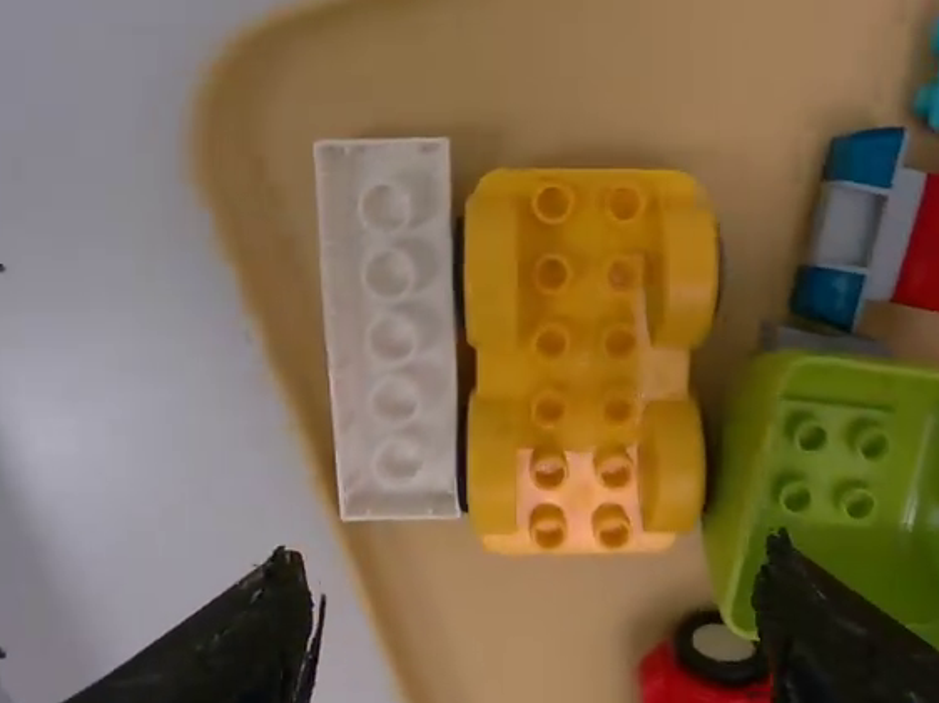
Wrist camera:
length estimate for the white brick - 0.096 m
the white brick aperture needed - 0.034 m
depth of the white brick - 0.163 m
